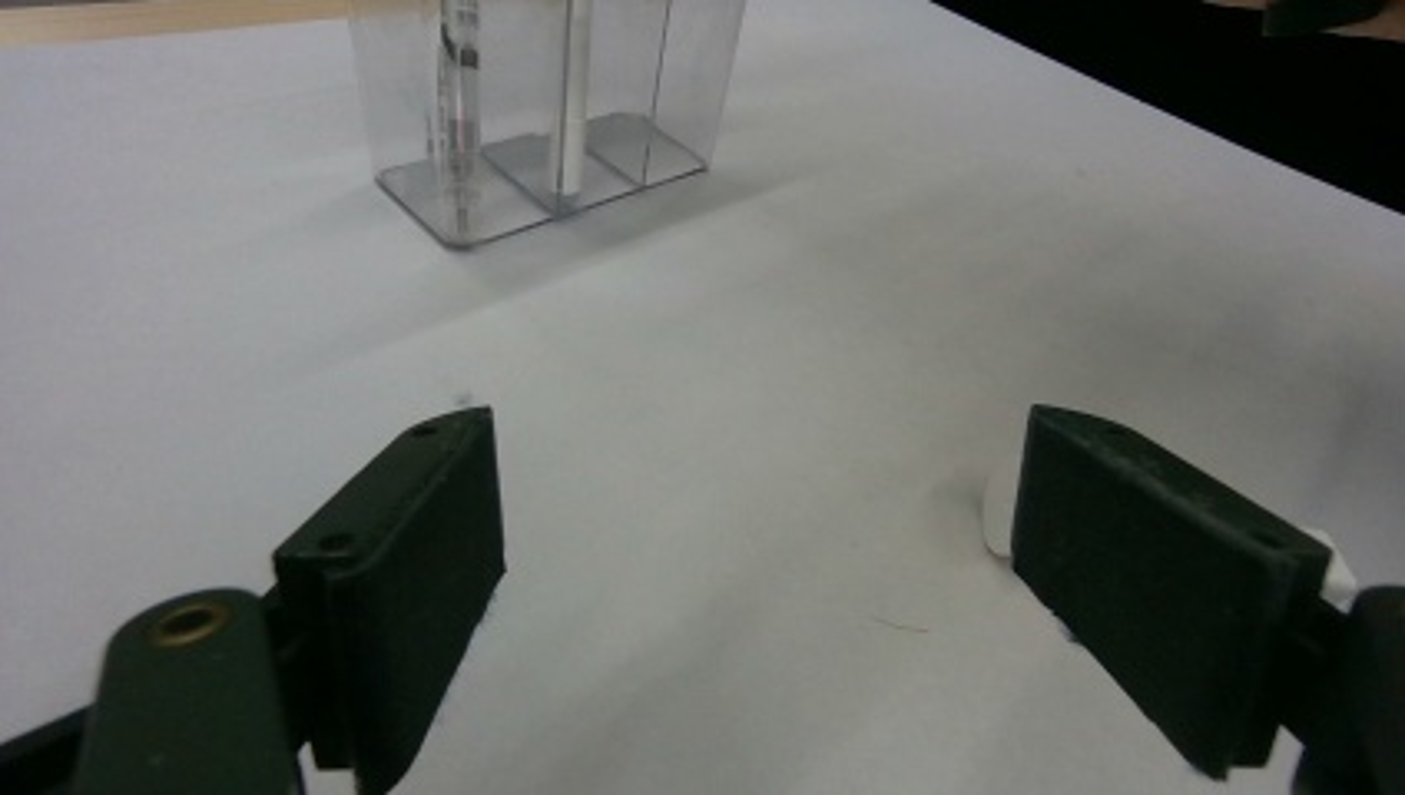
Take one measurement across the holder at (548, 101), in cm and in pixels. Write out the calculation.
Real size ≈ 13.4 cm
Opposite edges: (366, 124), (720, 124)
Size in pixels = 720 - 366 = 354 px
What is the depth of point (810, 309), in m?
0.256
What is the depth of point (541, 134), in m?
0.235
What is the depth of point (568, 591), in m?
0.165
